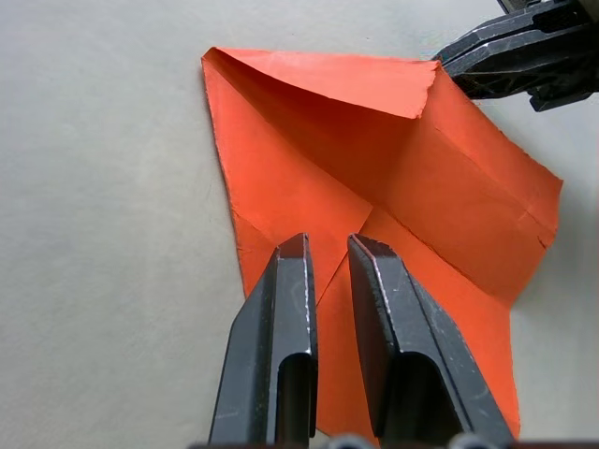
Along the viewing direction, how far away is the spot at [315, 184], in mm? approx. 118 mm
Where along the depth axis is the spot at [181, 233], counting from the camera, in mm? approx. 98 mm
Range to the spot at [103, 406], in mm? approx. 79 mm
Can you tell how far the spot at [121, 226] is from the camera, in mm? approx. 91 mm
what depth is the spot at [405, 135] at
Report lengths in mm. approx. 128 mm
